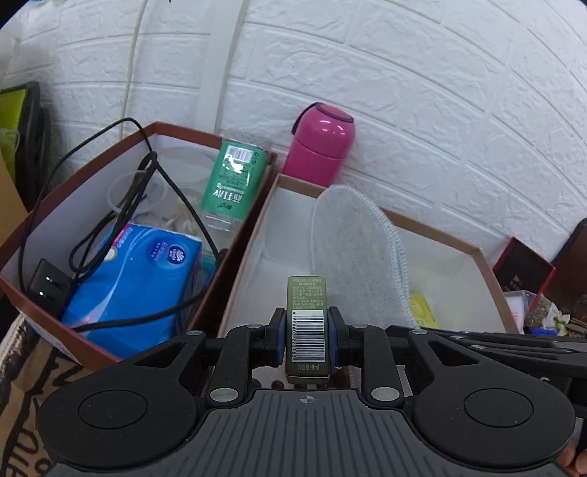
pixel (138, 157) depth estimate (meters): 0.288
pixel (398, 43) depth estimate (meters): 0.235
the small olive carton at (307, 323) depth estimate (meters): 0.128
